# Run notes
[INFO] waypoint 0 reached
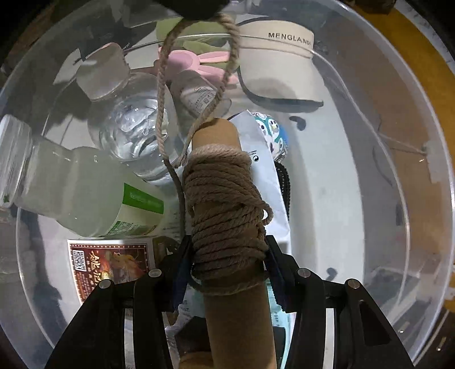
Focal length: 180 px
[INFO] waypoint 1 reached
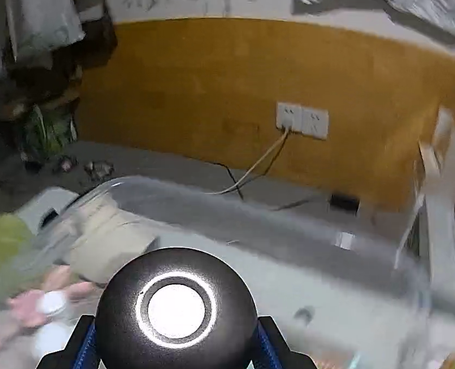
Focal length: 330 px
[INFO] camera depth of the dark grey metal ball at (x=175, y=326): 0.09 metres.
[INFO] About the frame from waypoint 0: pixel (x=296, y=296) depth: 0.07 metres.
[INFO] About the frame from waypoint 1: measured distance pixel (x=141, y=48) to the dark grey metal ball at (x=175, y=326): 1.21 metres.
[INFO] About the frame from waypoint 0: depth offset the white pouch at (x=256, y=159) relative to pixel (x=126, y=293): 0.09 metres.
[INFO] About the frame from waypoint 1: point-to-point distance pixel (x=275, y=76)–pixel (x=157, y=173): 0.54 metres.
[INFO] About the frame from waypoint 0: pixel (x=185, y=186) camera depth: 0.11 metres.
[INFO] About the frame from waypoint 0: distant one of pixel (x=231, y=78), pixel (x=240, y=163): Pixel (x=231, y=78).
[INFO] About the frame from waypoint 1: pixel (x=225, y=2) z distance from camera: 0.93 metres.
